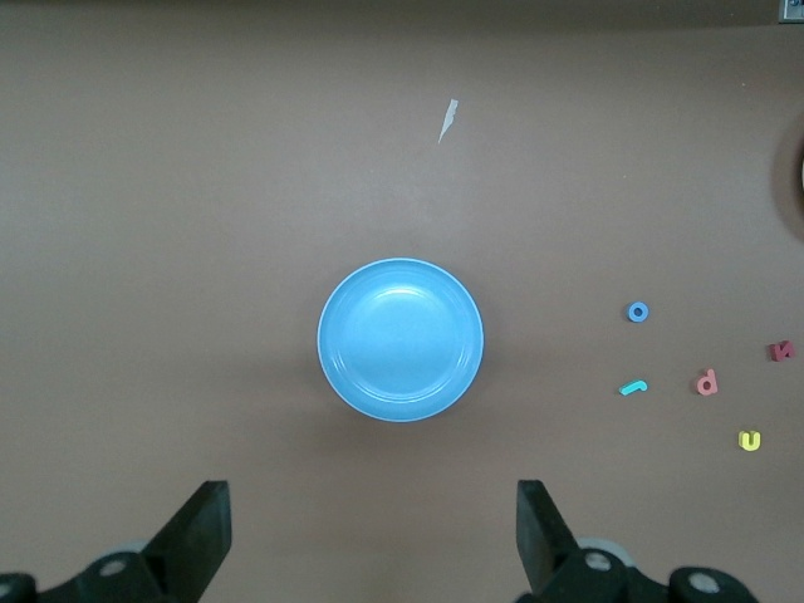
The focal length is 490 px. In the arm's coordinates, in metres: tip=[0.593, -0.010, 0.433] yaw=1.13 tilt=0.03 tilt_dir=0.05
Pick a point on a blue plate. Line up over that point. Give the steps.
Blue plate: pixel (400, 327)
Going straight down, the gripper lands at: (392, 316)
Error right in the image ≈ 0.010 m
Error up in the image ≈ -0.013 m
Image right, in the arm's axes = (cos(yaw), sin(yaw)) = (cos(1.13), sin(1.13)) = (0.427, 0.904)
Image up, in the arm's axes = (-sin(yaw), cos(yaw)) = (-0.904, 0.427)
Move = error right * image right + error up * image up = 0.010 * (0.427, 0.904) + (-0.013) * (-0.904, 0.427) = (0.016, 0.003) m
New position = tip + move = (0.593, -0.010) + (0.016, 0.003) = (0.609, -0.007) m
Distance to move = sqrt(0.016^2 + 0.003^2) = 0.016 m
Already lined up (within 0.02 m)? 0.016 < 0.02, so yes
